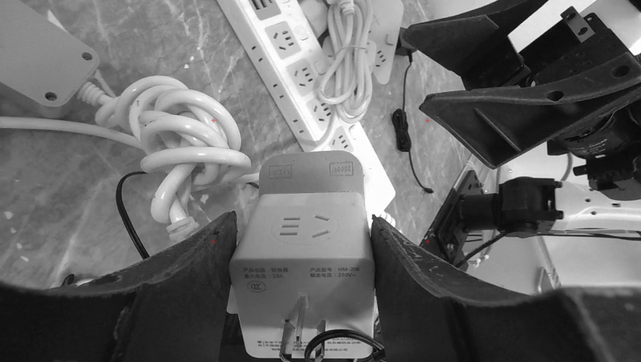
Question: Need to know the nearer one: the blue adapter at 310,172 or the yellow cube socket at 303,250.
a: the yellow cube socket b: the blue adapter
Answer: a: the yellow cube socket

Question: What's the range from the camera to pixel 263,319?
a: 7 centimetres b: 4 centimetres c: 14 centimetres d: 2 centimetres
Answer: c: 14 centimetres

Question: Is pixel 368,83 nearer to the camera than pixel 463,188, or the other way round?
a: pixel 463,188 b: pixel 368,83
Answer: b: pixel 368,83

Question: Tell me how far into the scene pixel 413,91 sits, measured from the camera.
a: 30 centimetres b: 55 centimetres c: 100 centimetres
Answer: b: 55 centimetres

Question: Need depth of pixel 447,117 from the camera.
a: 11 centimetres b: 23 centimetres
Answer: b: 23 centimetres

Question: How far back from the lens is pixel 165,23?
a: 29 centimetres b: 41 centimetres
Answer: a: 29 centimetres

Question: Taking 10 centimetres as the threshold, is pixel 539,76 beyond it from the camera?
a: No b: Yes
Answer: b: Yes

